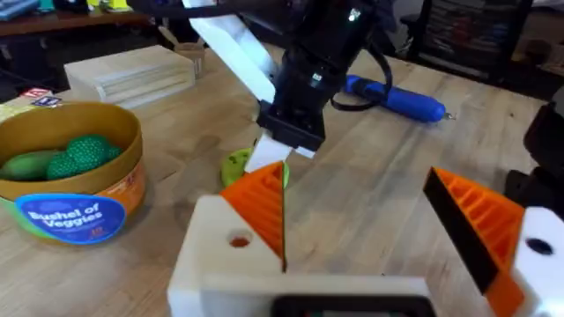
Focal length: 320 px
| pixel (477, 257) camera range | 12.5 centimeters |
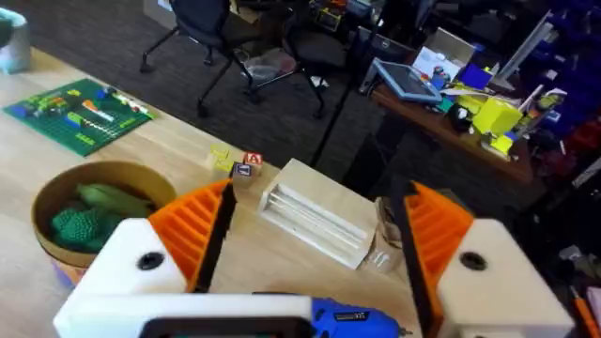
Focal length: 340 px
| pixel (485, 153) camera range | 101.1 centimeters |
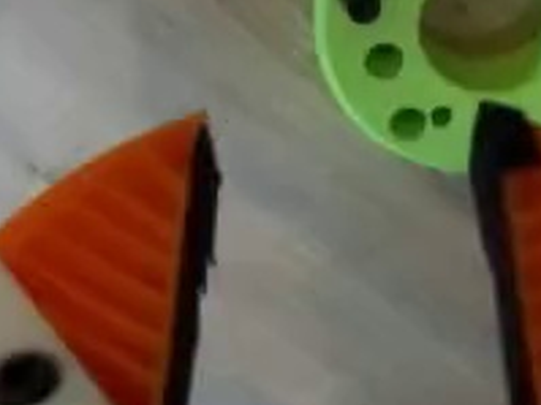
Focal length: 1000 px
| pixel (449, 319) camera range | 31.1 centimeters |
